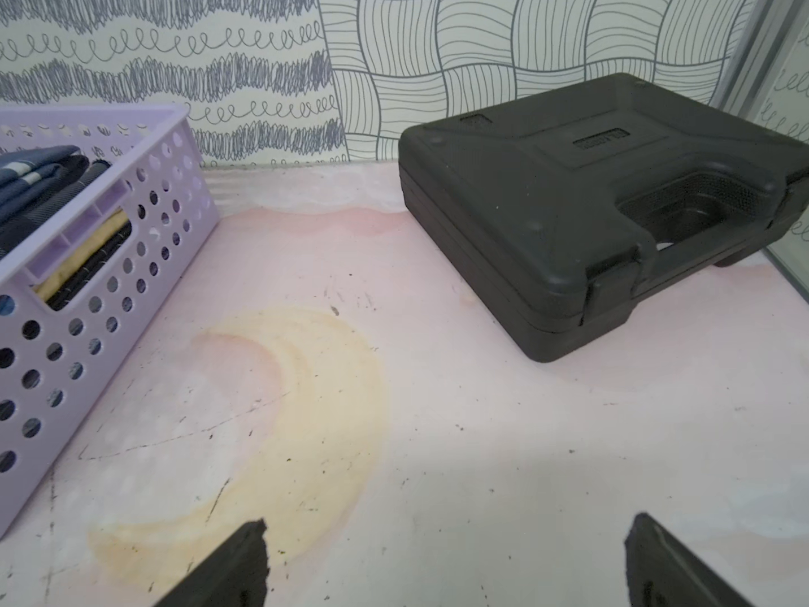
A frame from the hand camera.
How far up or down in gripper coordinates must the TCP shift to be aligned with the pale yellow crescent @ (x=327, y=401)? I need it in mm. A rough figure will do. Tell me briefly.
The gripper should go 46 mm down.
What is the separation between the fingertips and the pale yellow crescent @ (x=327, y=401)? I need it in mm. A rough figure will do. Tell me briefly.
The fingertips are 137 mm from the pale yellow crescent @ (x=327, y=401).
